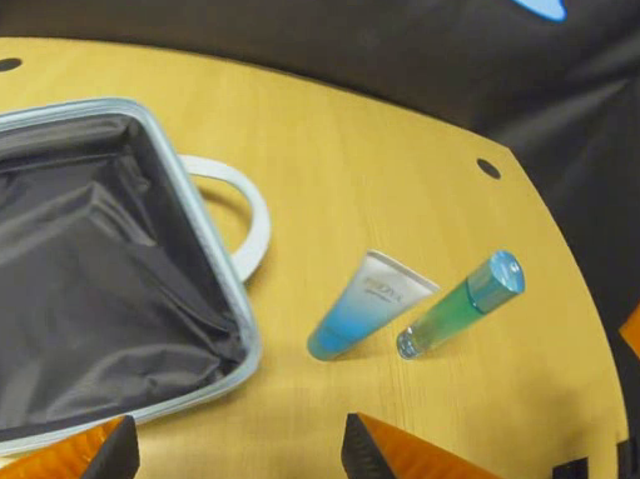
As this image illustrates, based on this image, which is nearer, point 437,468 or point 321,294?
point 437,468

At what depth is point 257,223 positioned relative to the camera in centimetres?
31.7

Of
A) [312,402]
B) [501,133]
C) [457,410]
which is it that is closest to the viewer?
[312,402]

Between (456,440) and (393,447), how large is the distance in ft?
0.808

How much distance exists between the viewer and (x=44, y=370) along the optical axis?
204mm

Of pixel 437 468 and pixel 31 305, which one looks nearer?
pixel 437 468

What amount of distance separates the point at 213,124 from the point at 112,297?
1.004ft

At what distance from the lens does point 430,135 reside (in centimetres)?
67.4

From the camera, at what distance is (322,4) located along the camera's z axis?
1.724 feet

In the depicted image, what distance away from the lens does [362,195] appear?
0.476 metres

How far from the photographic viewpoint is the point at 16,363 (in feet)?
0.647

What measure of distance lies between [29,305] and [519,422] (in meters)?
0.459

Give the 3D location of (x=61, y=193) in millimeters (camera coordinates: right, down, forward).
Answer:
(-225, -51, 300)

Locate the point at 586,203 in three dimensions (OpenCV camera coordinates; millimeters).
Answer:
(567, -95, 707)

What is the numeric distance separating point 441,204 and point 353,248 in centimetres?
18.9

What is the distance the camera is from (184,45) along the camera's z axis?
22.27 inches

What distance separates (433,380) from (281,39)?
585 millimetres

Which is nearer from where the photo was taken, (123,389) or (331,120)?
(123,389)

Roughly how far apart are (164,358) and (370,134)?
0.477 metres

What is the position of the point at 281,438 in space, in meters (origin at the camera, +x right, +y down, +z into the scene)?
(-0.022, 0.159, 0.250)

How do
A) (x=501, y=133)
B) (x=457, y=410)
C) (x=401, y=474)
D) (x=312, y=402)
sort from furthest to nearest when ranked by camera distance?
(x=501, y=133)
(x=457, y=410)
(x=312, y=402)
(x=401, y=474)

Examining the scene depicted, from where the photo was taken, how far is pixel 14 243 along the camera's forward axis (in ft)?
0.830

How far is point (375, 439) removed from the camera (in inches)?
4.56
